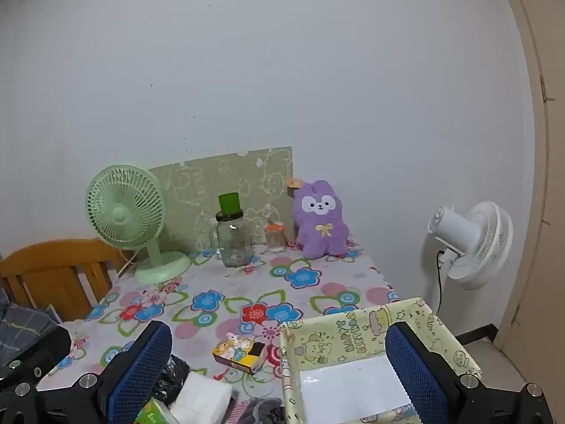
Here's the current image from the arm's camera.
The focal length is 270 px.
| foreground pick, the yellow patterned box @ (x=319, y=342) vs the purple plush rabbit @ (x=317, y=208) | The yellow patterned box |
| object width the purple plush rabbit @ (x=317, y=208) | 12.0 cm |
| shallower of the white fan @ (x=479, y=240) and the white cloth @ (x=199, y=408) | The white cloth |
